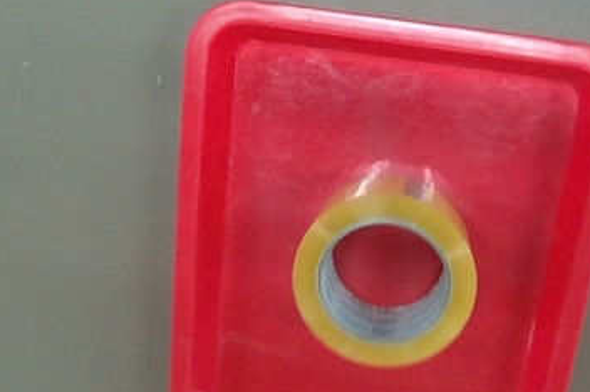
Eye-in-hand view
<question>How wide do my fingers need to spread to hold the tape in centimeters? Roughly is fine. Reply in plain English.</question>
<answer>11 centimetres wide.</answer>
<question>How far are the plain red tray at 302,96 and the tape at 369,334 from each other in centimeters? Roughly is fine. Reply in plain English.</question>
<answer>16 centimetres</answer>
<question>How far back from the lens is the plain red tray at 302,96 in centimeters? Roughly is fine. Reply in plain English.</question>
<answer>I'd estimate 42 centimetres.</answer>
